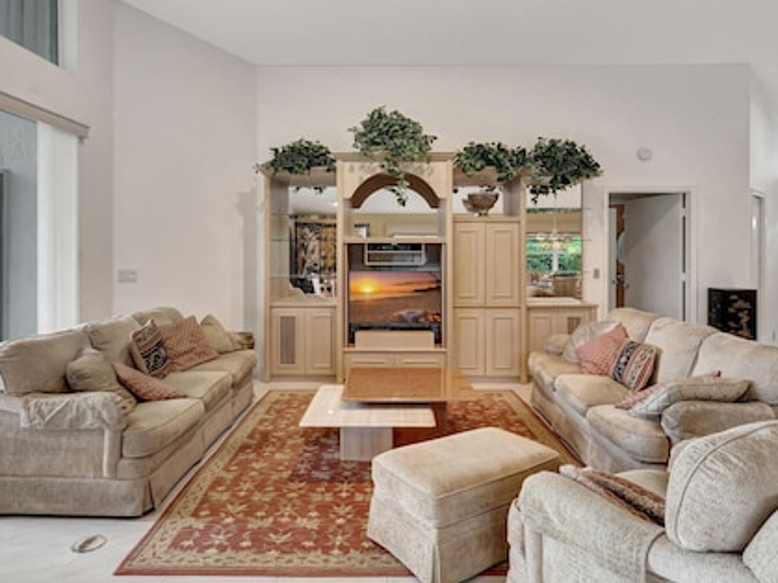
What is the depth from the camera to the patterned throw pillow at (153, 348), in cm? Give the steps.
Edges: (146, 321), (162, 377)
True size across the line of sight: about 40.4 cm
Size in the image = sqrt((162 - 146)^2 + (377 - 321)^2) = 58 px
Focal length: about 540 px
Depth = focal length * true size / size in the image = 540 * 40.4 / 58 = 376.1 cm
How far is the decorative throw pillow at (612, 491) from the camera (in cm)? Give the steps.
Edges: (563, 465), (664, 520)
True size across the line of sight: about 37.0 cm
Size in the image = sqrt((664 - 563)^2 + (520 - 465)^2) = 115 px
Depth = focal length * true size / size in the image = 540 * 37.0 / 115 = 173.7 cm
